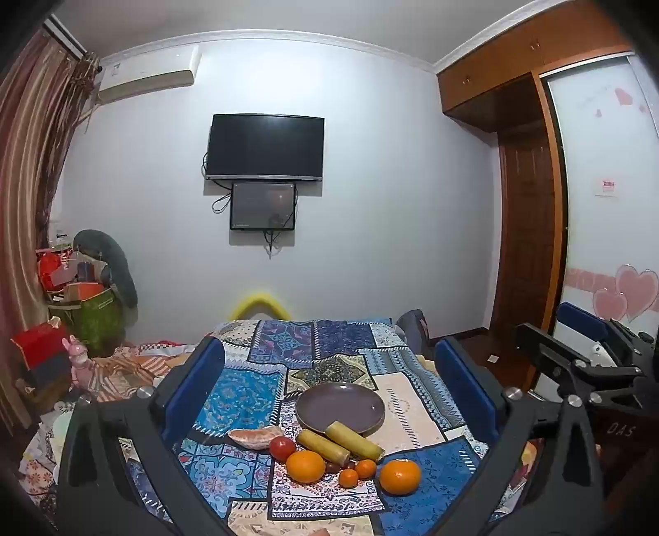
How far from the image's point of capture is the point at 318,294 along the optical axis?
66.40 inches

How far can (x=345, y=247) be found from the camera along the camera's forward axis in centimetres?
168.8

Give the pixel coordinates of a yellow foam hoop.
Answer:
(259, 300)

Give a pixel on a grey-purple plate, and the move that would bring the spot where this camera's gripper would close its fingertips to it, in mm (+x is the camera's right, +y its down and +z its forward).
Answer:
(321,402), offset (-21, 280, 393)

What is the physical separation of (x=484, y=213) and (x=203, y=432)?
2.477m

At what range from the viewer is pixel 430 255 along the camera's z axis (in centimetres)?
188.1

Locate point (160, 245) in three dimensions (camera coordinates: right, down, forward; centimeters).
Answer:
(-109.5, -13.3, 136.5)

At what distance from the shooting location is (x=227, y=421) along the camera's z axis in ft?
1.381

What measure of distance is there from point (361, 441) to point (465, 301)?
81.59 inches

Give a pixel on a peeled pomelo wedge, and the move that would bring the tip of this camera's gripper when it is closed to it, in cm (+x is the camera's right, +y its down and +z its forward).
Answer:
[255, 437], offset (-13.8, 28.2, 24.4)

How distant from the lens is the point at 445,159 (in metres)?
1.810

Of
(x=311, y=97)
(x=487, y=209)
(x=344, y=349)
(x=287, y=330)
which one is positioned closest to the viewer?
(x=344, y=349)

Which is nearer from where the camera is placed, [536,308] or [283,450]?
[283,450]

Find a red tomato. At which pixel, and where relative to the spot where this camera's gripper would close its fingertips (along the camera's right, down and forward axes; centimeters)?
(282, 448), offset (-8.3, 28.1, 21.8)

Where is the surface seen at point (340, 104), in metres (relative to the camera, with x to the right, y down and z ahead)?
(0.067, -1.142, 1.532)

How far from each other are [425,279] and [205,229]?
1636mm

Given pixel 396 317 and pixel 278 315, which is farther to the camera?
pixel 396 317

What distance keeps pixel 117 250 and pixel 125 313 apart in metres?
0.467

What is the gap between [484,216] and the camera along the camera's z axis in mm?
2003

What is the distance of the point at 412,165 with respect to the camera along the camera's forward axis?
1.738m

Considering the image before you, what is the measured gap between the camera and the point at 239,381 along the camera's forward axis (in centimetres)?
57.2

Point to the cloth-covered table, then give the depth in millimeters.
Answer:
(428, 462), 331 millimeters
